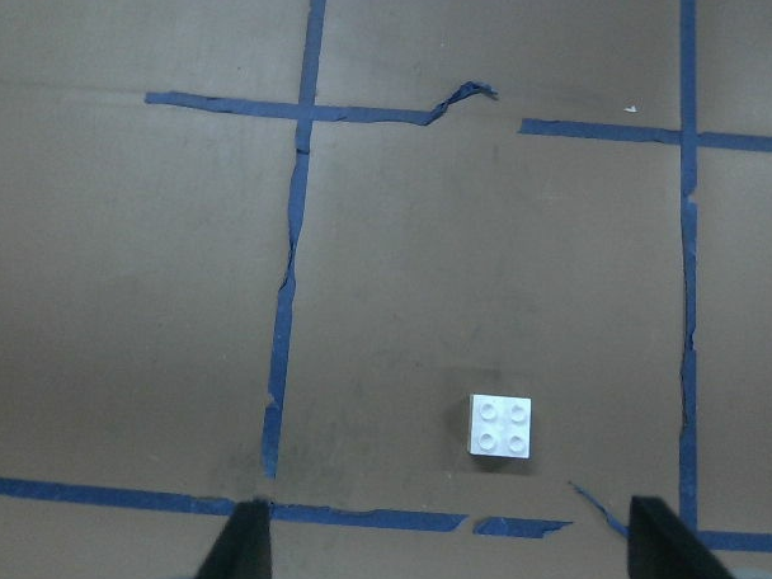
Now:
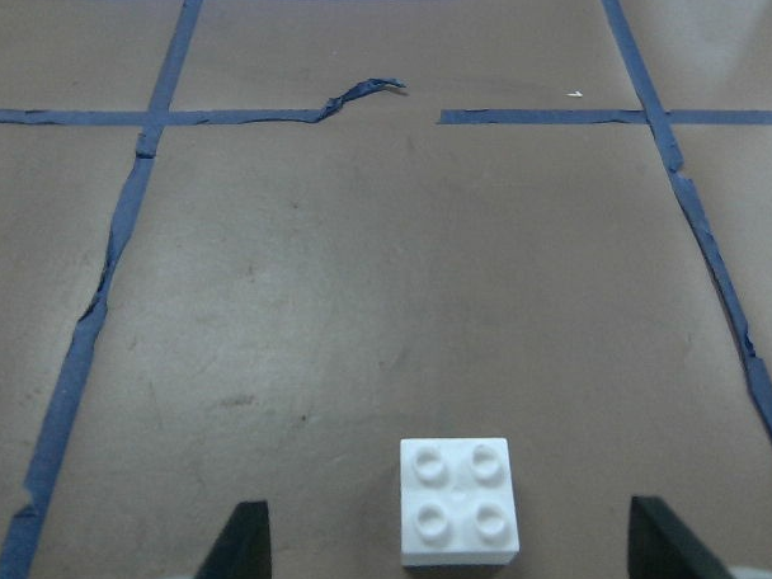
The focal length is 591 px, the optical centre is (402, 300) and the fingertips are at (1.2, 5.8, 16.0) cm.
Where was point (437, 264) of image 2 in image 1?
[504, 263]
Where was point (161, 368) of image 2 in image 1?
[334, 326]
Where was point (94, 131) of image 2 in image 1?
[261, 123]
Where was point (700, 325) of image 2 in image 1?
[664, 325]
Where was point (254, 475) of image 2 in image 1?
[391, 397]
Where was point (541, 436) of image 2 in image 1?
[551, 388]
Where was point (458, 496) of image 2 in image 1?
[501, 427]
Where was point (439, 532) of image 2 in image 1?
[490, 447]
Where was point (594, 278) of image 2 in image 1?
[606, 284]
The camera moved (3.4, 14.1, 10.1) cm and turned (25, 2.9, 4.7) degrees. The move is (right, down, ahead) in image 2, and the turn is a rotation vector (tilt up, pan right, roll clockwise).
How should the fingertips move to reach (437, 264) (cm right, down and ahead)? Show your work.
Same point in image 1: (504, 263)
Lens distortion: small
Without the rotation = (504, 263) rotated by (-25, -2.9, -4.7) degrees = (486, 523)
Shift in y = 523 − 264 = 259 px
Pixels from centre = 523 − 300 = 223 px
Depth = (focal length × move down − pixels from centre × move ahead) / shift = (591 × 14.1 − 223 × 10.1) / 259 = (8333.1 − 2252.3) / 259 = 6080.8 / 259 = 23.5 cm
Right of the camera = (x − centre x) × depth / focal length = (437 − 402) × 23.5 / 591 = 1.4 cm
Down from the camera = (y − centre y) × depth / focal length = (264 − 300) × 23.5 / 591 = -1.4 cm
From the fingertips = (right, down, depth) − fingertips = (1.4, -1.4, 23.5) − (1.2, 5.8, 16.0) = (0.2, -7.2, 7.5) cm
Between the fingers? no
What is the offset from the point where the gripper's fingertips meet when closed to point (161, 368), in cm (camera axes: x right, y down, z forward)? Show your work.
Same point in image 1: (334, 326)
Lens distortion: small
Without the rotation = (334, 326) rotated by (-25, -2.9, -4.7) degrees = (307, 617)
Shift in y = 617 − 368 = 249 px
Pixels from centre = 617 − 300 = 317 px
Depth = (focal length × move down − pixels from centre × move ahead) / shift = (591 × 14.1 − 317 × 10.1) / 249 = (8333.1 − 3201.7) / 249 = 5131.4 / 249 = 20.6 cm
Right of the camera = (x − centre x) × depth / focal length = (161 − 402) × 20.6 / 591 = -8.4 cm
Down from the camera = (y − centre y) × depth / focal length = (368 − 300) × 20.6 / 591 = 2.4 cm
From the fingertips = (right, down, depth) − fingertips = (-8.4, 2.4, 20.6) − (1.2, 5.8, 16.0) = (-9.6, -3.4, 4.6) cm
Between the fingers? no
